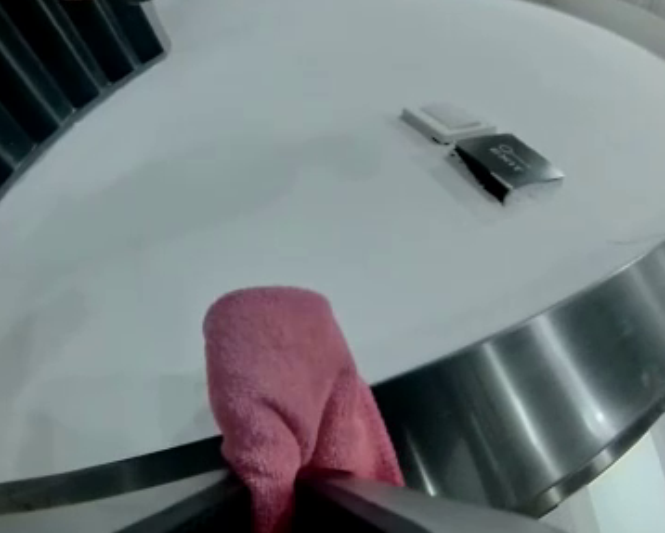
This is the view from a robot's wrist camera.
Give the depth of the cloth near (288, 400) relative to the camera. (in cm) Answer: approx. 9.3 cm
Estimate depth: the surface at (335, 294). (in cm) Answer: approx. 20.9 cm
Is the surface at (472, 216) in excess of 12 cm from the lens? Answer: yes
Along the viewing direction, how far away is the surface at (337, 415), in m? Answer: approx. 0.101 m
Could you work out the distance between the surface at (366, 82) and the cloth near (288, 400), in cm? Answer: approx. 52.4 cm
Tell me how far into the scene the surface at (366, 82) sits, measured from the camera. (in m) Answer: approx. 0.461 m
